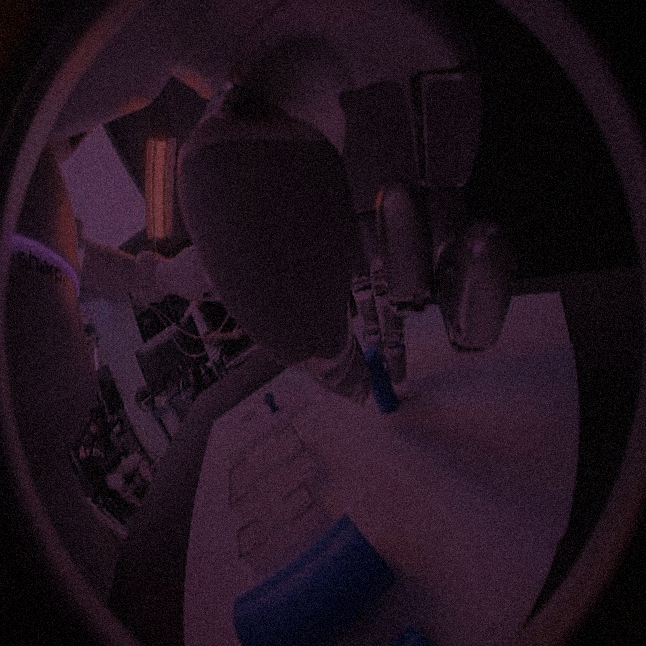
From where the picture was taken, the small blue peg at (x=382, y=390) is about 4.8 in away.
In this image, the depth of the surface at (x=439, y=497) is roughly 2.6 in.
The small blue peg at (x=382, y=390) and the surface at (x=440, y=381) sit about 2.2 in from each other.
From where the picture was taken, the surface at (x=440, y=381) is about 5.1 in away.
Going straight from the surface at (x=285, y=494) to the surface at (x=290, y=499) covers 0.2 in.
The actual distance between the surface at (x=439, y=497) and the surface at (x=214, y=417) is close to 15.3 in.
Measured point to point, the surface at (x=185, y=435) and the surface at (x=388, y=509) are 17.0 in apart.
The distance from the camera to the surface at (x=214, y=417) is 12.2 in.
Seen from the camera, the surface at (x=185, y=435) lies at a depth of 11.7 in.
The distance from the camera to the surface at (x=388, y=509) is 2.9 in.
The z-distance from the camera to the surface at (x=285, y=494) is 3.8 in.
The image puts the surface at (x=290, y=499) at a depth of 3.7 in.
